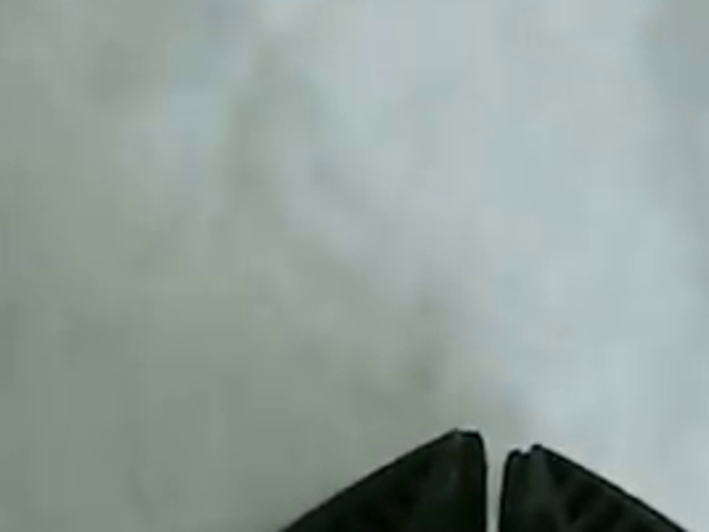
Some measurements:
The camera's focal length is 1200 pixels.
For this image, determine the depth of the spot at <289, 281>. (Unit: millimetres)
142 mm, roughly.
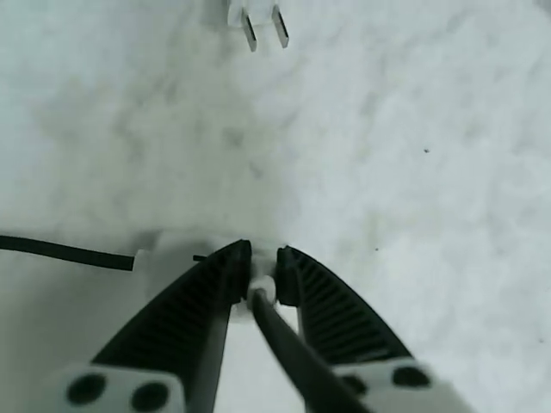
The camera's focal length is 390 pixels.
For this image, determine the depth of the spot at <209, 20>. (Unit: millimetres)
137 mm, roughly.
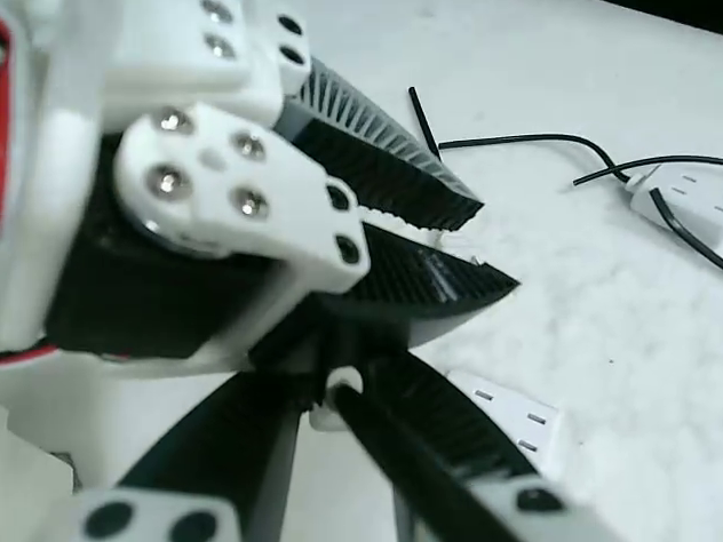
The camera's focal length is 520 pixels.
For this image, determine the depth of the spot at <718, 411>. (Unit: millimetres)
225 mm, roughly.
